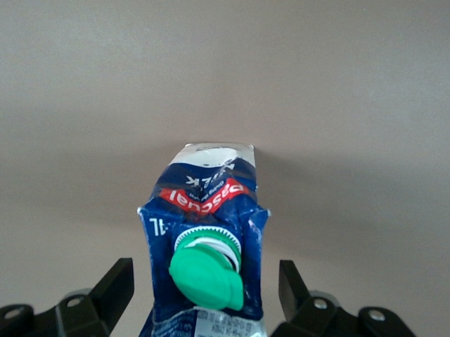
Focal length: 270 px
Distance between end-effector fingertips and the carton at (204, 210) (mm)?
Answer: My estimate: 49 millimetres.
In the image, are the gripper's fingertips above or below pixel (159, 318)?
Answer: The gripper's fingertips appear above pixel (159, 318) in the image.
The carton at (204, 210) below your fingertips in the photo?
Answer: No.
